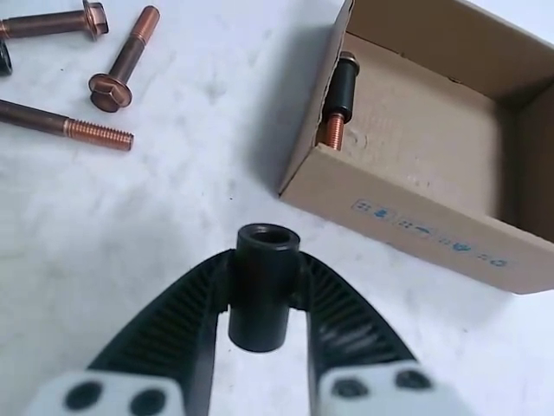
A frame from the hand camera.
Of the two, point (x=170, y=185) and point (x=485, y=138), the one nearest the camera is point (x=170, y=185).
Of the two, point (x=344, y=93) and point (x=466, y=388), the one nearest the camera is point (x=466, y=388).
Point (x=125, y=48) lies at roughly 20.0 cm from the camera.
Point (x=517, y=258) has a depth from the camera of 17.9 cm.
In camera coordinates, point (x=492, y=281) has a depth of 20.5 cm.
